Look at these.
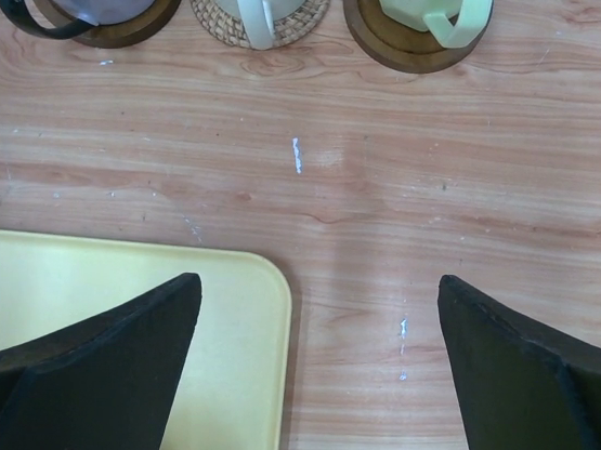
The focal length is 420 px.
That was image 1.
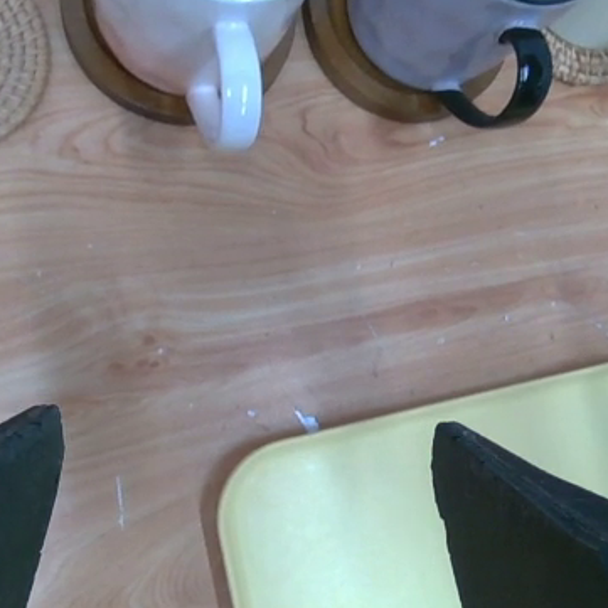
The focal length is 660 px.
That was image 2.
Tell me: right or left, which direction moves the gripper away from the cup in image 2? Right
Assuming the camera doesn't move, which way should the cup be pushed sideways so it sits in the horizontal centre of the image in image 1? Left
